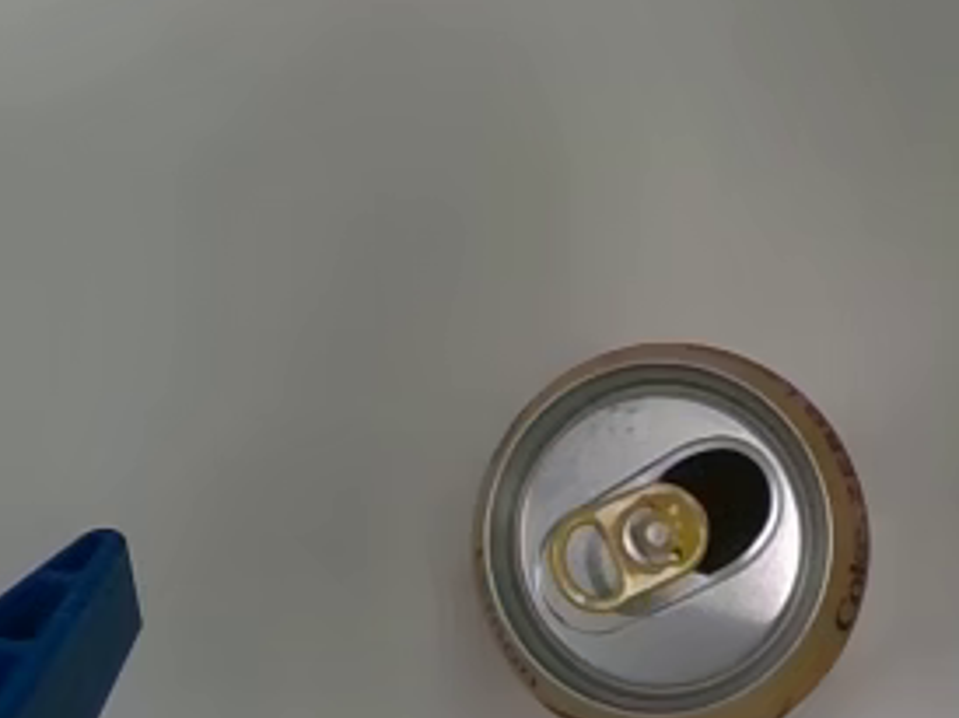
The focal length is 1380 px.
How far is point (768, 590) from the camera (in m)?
0.212
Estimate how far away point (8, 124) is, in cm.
39.2
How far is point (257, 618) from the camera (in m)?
0.339
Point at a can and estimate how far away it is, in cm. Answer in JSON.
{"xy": [635, 544], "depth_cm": 21.4}
